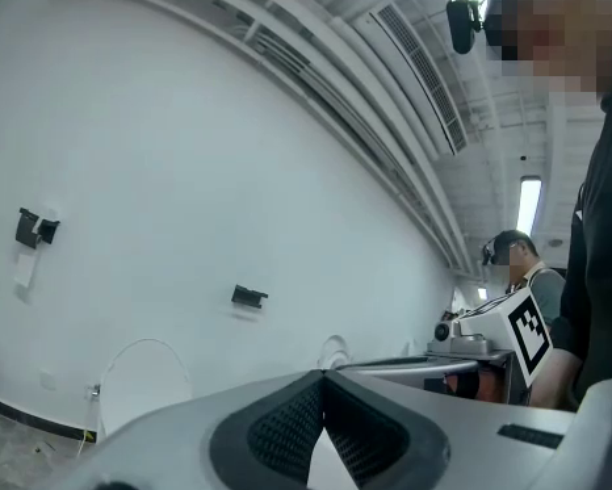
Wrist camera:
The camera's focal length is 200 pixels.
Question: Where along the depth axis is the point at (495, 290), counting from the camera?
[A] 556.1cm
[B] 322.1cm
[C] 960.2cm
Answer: B

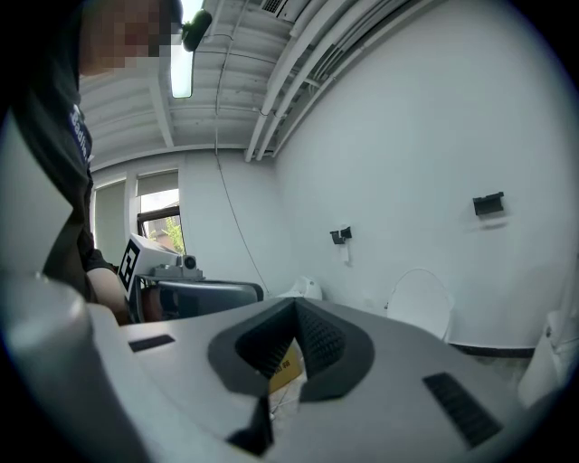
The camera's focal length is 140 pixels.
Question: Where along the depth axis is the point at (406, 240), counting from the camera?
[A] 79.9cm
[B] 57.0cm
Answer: A

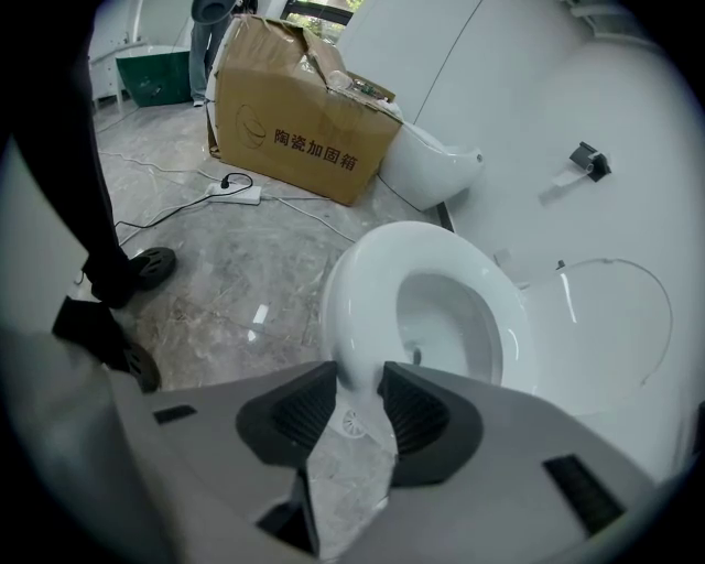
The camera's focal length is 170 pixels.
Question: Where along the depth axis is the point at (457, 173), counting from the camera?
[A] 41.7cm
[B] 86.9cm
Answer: B

